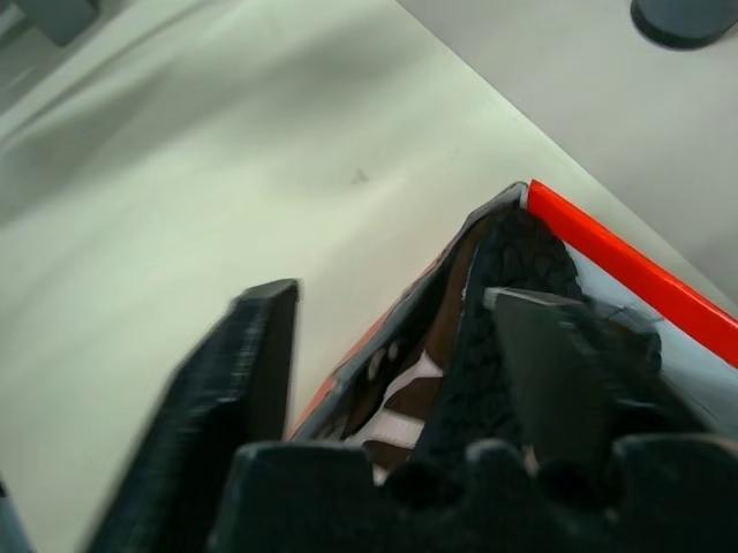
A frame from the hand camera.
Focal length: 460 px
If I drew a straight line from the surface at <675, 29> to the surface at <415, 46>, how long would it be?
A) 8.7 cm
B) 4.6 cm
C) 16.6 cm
C
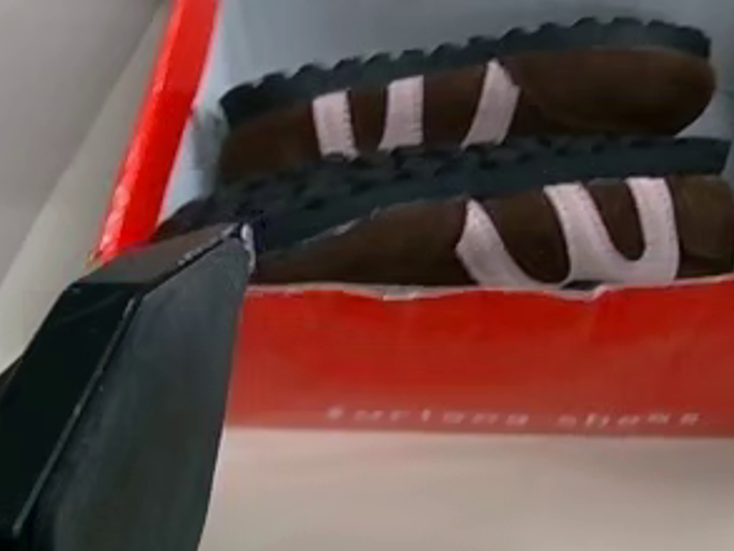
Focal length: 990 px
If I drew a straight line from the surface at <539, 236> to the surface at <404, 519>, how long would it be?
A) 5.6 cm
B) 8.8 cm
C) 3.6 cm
B
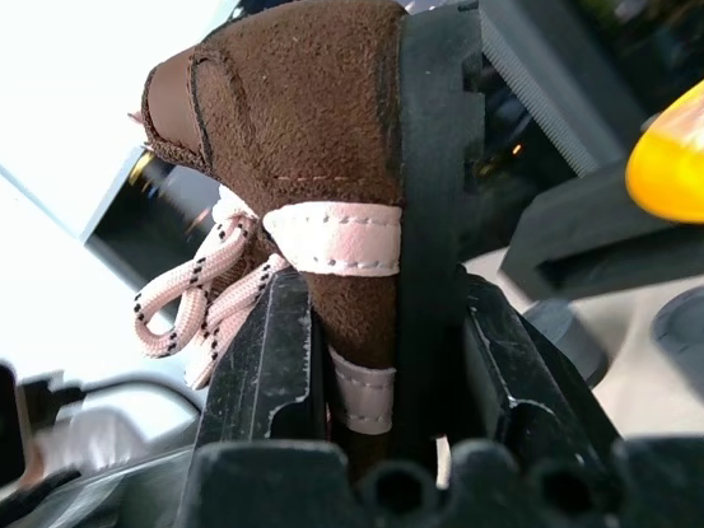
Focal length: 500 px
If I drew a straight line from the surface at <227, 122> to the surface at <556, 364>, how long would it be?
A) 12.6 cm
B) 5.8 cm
B
